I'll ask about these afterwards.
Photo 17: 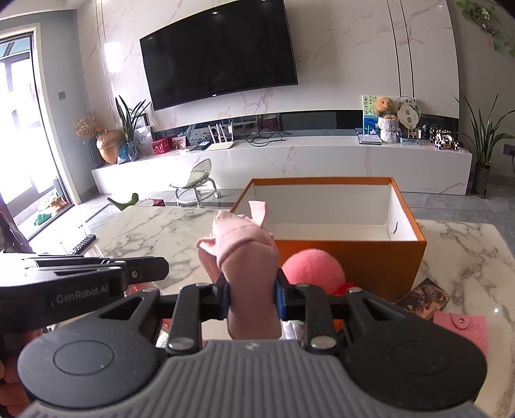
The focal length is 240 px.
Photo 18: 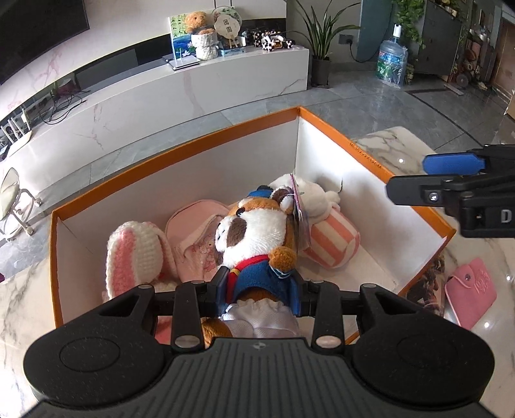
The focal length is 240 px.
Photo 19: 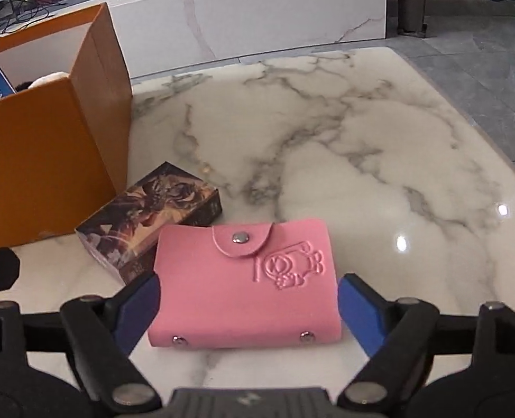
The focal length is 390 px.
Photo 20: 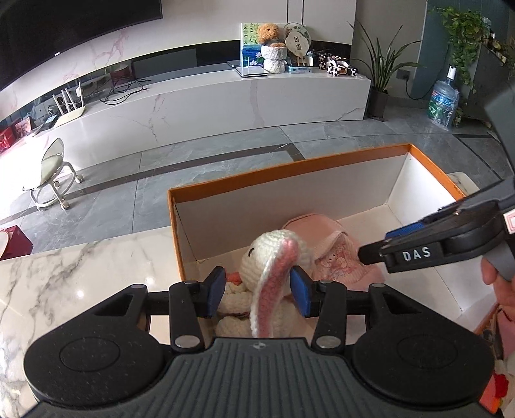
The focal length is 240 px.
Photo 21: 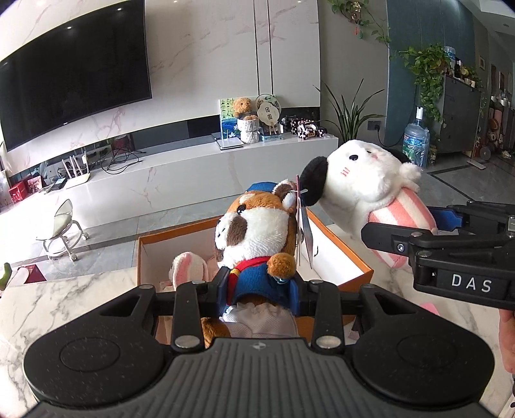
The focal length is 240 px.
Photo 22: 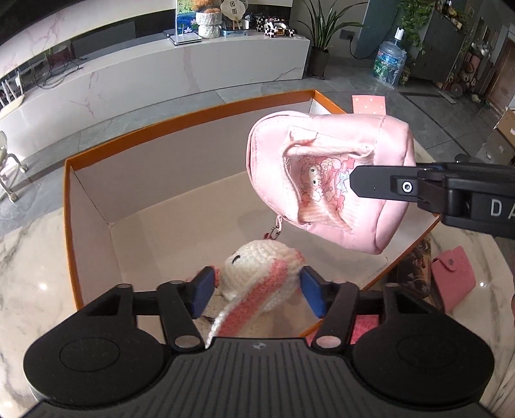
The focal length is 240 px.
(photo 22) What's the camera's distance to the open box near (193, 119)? 214 millimeters
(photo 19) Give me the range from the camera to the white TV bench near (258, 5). 1300 millimeters
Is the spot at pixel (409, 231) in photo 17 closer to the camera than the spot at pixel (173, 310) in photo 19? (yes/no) No
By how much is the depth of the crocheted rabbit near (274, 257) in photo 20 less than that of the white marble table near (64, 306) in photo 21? 209 millimeters
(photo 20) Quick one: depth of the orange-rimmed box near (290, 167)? 213 millimeters
